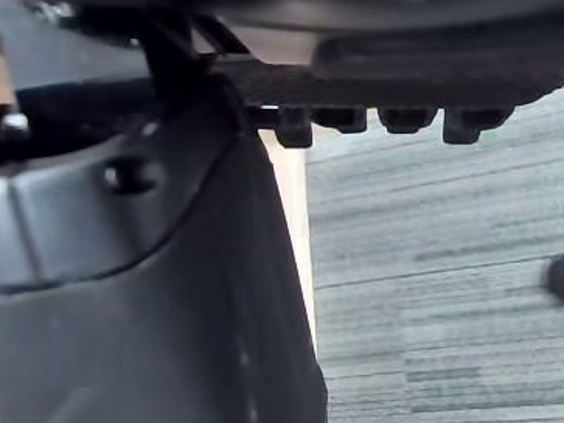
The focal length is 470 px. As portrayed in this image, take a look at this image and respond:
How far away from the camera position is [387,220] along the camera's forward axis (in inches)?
25.49

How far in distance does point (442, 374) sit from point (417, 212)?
213 mm

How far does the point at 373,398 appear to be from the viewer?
1.992ft

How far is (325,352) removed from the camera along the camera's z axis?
64.9cm

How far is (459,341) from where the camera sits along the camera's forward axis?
0.575m

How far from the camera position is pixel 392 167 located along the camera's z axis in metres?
0.661

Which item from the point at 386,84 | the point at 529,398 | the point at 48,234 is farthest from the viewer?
the point at 529,398

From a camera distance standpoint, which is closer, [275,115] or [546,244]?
[275,115]

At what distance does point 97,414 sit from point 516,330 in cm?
59.8

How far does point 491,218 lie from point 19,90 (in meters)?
0.613

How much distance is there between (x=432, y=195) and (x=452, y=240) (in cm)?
6.8

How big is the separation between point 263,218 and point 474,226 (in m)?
0.589

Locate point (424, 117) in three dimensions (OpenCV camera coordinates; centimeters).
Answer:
(2.9, -1.9, 9.3)

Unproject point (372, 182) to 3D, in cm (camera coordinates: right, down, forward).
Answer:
(13.1, -4.1, 66.9)

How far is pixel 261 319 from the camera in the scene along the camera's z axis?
60mm

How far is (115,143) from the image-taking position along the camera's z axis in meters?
0.047

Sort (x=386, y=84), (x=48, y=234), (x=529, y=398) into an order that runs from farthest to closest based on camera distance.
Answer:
(x=529, y=398) → (x=386, y=84) → (x=48, y=234)

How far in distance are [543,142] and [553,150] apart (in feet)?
0.055

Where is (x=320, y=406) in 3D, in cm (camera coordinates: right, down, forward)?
(0.7, 3.5, 8.4)

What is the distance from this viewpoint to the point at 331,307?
658 millimetres

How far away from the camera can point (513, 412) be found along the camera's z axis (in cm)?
53.1

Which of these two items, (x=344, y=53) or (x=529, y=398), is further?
(x=529, y=398)
